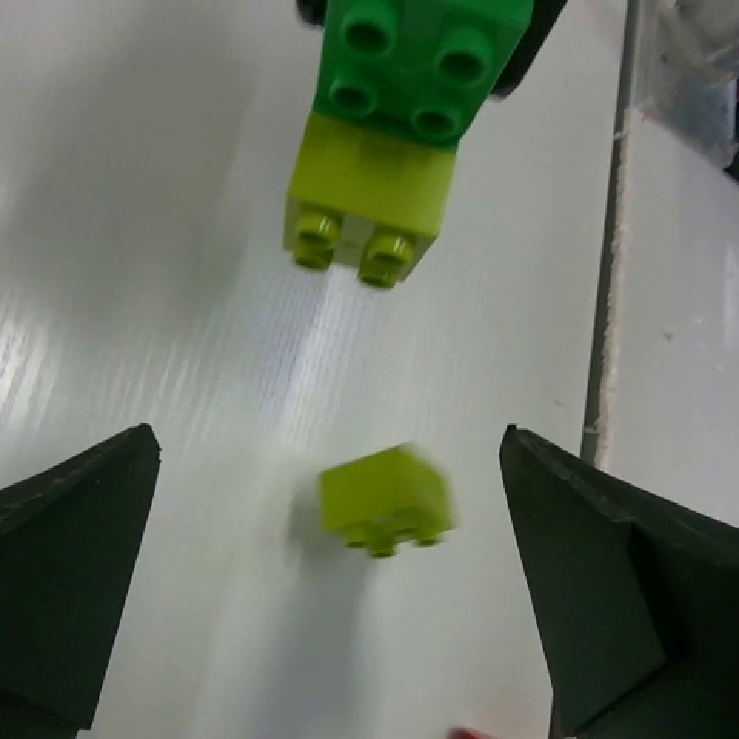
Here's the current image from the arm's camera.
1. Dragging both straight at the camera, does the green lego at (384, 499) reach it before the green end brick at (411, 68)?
No
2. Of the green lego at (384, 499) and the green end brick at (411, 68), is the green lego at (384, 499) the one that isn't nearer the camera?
Yes
